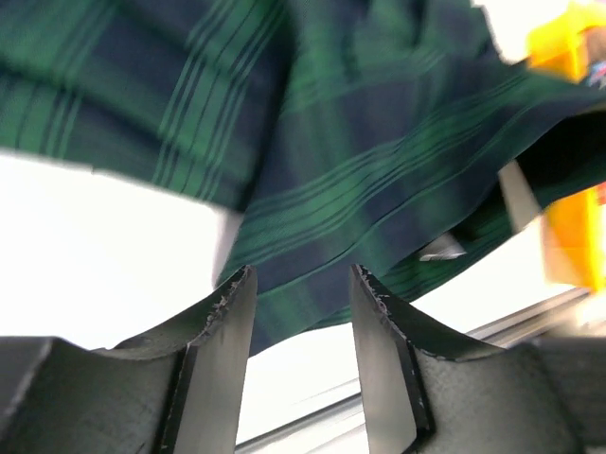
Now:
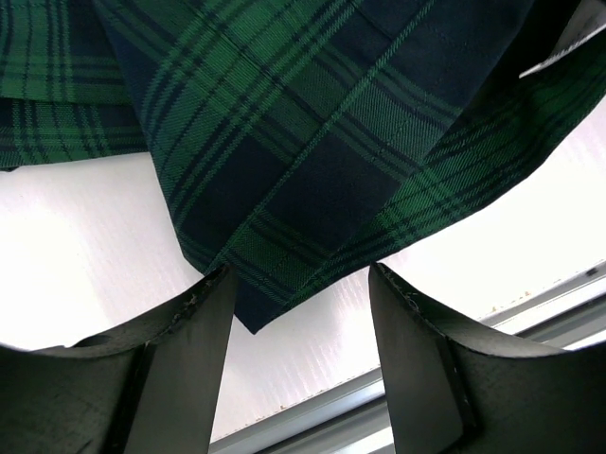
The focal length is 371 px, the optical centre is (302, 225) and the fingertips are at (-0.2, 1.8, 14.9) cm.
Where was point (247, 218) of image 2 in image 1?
[288, 283]
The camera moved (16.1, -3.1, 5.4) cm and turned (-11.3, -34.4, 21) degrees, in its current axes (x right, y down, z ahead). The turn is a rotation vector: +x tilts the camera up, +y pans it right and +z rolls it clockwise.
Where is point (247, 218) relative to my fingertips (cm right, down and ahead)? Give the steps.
Same point in image 1: (288, 283)
Lens distortion: small
Corrected for the turn = (288, 283) rotated by (11.3, 34.4, -21) degrees = (542, 167)
Parallax in x = 542 − 247 = 295 px
Pixels from centre = 542 − 302 = 240 px
Depth = (focal length × move right − pixels from centre × move ahead) ÷ parallax = (371 × 16.1 − 240 × 5.4) ÷ 295 = (5973.1 − 1296) ÷ 295 = 4677.1 ÷ 295 = 15.9 cm
Right of the camera = (x − centre x) × depth ÷ focal length = (247 − 302) × 15.9 ÷ 371 = -2.4 cm
Down from the camera = (y − centre y) × depth ÷ focal length = (218 − 225) × 15.9 ÷ 371 = -0.3 cm
Offset = (right, down, depth) − fingertips = (-2.4, -0.3, 15.9) − (-0.2, 1.8, 14.9) = (-2.2, -2.1, 1.0) cm
Would closing now pinch that exact spot? no
